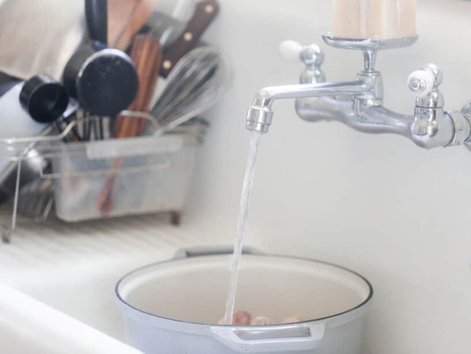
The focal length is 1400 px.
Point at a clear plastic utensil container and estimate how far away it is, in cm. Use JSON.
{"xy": [121, 176], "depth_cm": 183.9}
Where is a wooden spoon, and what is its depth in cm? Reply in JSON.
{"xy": [141, 103], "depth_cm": 183.0}
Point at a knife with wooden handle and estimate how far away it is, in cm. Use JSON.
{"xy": [190, 34], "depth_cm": 185.1}
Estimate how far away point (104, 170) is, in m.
1.820
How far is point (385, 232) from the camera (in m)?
1.629
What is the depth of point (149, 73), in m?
1.828
